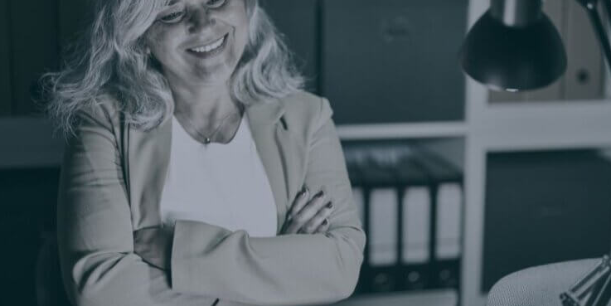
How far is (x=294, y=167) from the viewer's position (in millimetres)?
1691

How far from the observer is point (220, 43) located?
168cm

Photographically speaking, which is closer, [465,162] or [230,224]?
[230,224]

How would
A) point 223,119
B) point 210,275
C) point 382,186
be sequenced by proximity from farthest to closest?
point 382,186 → point 223,119 → point 210,275

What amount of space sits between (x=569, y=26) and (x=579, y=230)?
594mm

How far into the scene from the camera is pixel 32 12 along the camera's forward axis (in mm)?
2028

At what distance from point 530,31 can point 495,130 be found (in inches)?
50.1

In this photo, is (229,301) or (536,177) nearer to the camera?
(229,301)

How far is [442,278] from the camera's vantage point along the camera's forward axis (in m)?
2.32

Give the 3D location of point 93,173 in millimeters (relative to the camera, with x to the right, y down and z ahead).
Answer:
(-400, 39, 1542)

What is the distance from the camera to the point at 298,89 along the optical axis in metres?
1.91

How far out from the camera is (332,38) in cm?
212

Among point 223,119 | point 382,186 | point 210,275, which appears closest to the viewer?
point 210,275

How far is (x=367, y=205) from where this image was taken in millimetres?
2224

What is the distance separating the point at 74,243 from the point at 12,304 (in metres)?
0.83

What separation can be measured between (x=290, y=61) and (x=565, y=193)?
0.92 metres

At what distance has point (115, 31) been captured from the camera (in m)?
1.65

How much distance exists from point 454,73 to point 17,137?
1.16 metres

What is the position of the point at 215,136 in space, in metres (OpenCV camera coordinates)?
(-0.19, -0.03, 1.70)

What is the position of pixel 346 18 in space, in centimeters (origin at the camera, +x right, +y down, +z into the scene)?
(11, -35, 211)

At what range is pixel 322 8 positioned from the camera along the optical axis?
6.87ft

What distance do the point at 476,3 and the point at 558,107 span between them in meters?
0.40

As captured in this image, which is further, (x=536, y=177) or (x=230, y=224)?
(x=536, y=177)
